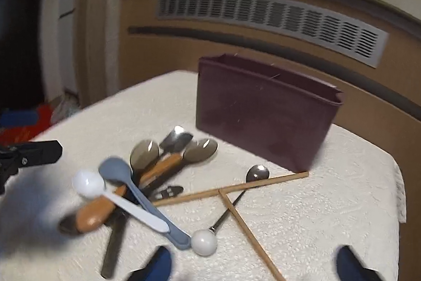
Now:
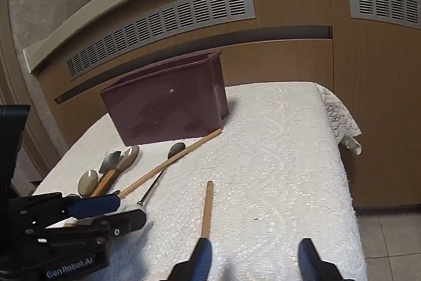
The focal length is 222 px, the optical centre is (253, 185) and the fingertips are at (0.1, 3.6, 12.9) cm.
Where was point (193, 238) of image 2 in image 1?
out of view
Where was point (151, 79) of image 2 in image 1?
[268, 84]
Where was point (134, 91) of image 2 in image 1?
[240, 82]
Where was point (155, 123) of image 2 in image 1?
[238, 121]
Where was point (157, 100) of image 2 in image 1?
[255, 102]
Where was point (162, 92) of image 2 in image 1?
[268, 100]
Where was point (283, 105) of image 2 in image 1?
[365, 172]
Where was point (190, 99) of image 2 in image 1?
[292, 124]
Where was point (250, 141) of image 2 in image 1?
[334, 203]
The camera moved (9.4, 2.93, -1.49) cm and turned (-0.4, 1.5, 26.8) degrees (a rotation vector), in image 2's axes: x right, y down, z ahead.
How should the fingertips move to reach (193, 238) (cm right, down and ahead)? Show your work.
Same point in image 1: out of view, so can't triangulate
Estimated depth ≈ 17.8 cm
Right of the camera ≈ -5.1 cm
Down from the camera ≈ 4.4 cm
Offset = (right, down, depth) - fingertips = (-5.1, 4.4, 17.8) - (0.1, 3.6, 12.9) = (-5.2, 0.8, 4.9) cm
Between the fingers? no
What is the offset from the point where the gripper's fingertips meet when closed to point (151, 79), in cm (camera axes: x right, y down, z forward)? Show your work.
Same point in image 1: (268, 84)
Lens distortion: too large to triangulate
Estimated depth ≈ 23.8 cm
Right of the camera ≈ -13.1 cm
Down from the camera ≈ -13.4 cm
Offset = (right, down, depth) - fingertips = (-13.1, -13.4, 23.8) - (0.1, 3.6, 12.9) = (-13.2, -17.0, 10.9) cm
Between the fingers? no
